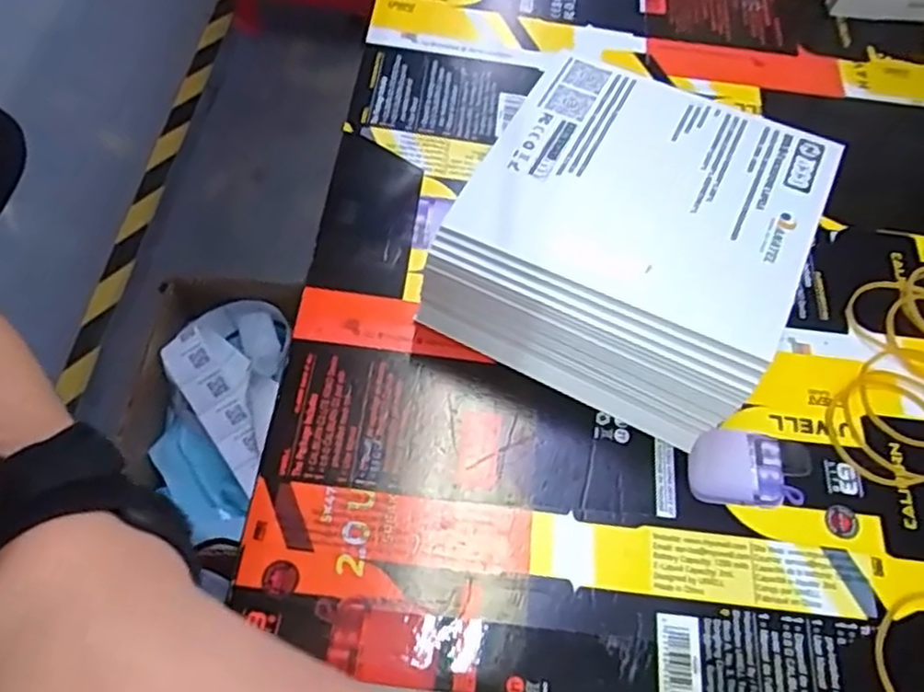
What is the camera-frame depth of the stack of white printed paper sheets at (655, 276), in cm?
29.2
